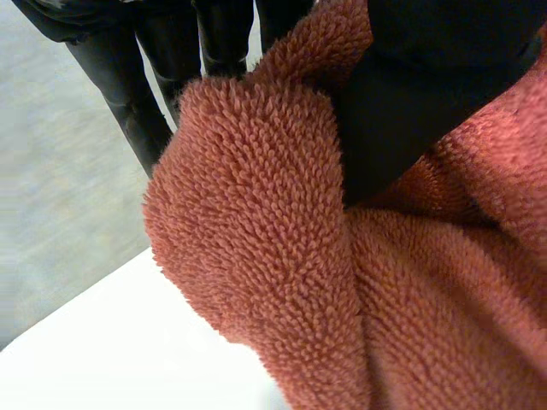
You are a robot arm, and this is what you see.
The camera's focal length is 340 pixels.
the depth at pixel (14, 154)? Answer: about 568 millimetres
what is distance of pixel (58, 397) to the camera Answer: about 406 millimetres
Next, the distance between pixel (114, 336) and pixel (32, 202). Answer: about 312 millimetres
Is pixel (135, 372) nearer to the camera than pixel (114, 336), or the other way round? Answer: pixel (135, 372)
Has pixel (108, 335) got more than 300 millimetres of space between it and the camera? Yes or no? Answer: yes
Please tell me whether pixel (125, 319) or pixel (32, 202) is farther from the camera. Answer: pixel (32, 202)
